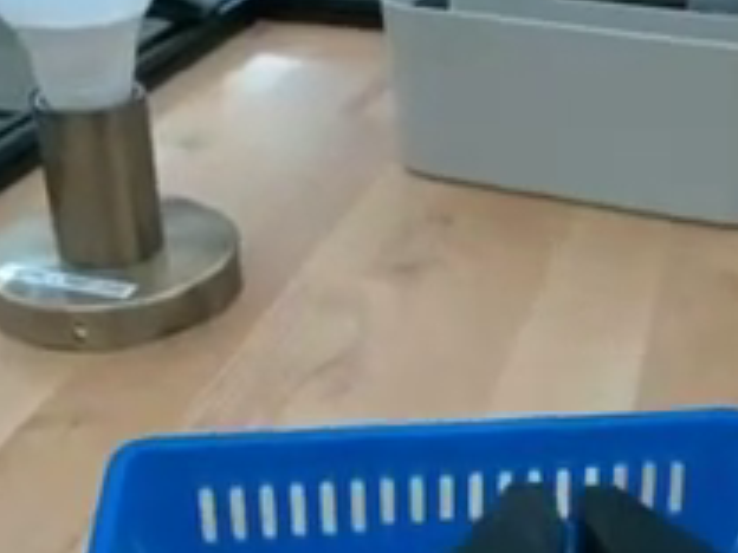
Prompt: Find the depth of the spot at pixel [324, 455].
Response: The spot at pixel [324, 455] lies at roughly 0.27 metres from the camera.

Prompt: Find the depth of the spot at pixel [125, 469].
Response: The spot at pixel [125, 469] lies at roughly 0.26 metres from the camera.

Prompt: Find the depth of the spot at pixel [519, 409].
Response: The spot at pixel [519, 409] lies at roughly 0.38 metres from the camera.

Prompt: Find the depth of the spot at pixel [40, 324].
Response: The spot at pixel [40, 324] lies at roughly 0.42 metres from the camera.

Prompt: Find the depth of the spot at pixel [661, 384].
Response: The spot at pixel [661, 384] lies at roughly 0.39 metres from the camera.

